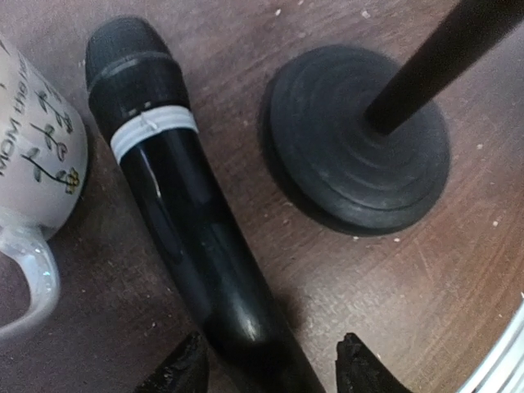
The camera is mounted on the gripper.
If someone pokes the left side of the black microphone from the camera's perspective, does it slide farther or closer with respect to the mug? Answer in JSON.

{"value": "farther"}

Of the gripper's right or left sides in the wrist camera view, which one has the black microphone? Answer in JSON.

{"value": "left"}

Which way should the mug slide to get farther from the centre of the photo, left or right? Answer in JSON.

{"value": "left"}

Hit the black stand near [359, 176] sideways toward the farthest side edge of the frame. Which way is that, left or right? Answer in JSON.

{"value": "left"}

